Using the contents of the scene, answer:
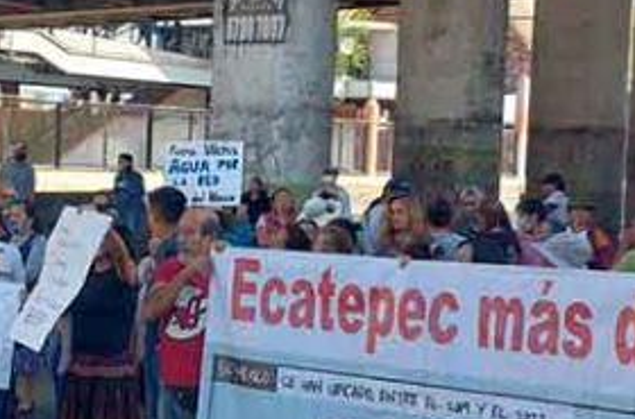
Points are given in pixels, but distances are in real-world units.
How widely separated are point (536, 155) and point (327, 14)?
24.5ft

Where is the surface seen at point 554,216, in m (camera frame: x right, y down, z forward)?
(2.35, 0.07, 13.27)

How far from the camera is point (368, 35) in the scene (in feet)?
216

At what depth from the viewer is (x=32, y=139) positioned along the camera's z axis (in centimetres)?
3800

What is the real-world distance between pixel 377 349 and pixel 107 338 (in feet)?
7.62

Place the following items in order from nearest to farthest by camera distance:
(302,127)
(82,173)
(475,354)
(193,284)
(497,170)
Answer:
1. (475,354)
2. (193,284)
3. (302,127)
4. (497,170)
5. (82,173)

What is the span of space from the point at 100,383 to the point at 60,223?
3.05 feet

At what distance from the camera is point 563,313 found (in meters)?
4.80

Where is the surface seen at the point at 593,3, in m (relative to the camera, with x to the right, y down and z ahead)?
(4.05, -3.04, 19.69)

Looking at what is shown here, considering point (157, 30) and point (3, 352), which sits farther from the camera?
point (157, 30)

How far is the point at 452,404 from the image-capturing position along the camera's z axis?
4.98 m

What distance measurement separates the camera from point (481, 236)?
31.4 feet

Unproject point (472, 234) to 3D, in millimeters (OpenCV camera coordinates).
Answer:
(1131, 183, 9714)

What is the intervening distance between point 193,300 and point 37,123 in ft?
107

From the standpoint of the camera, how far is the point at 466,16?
16.5 m

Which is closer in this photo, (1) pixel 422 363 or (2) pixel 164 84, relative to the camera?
(1) pixel 422 363

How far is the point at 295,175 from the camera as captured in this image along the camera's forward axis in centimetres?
1420

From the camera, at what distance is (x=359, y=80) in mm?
62106

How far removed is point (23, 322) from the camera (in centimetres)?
665

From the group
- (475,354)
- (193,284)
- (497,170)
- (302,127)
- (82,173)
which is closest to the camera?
(475,354)

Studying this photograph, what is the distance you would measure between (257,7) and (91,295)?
24.8 ft

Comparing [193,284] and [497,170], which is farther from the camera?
[497,170]

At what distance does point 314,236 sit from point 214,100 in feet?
19.8
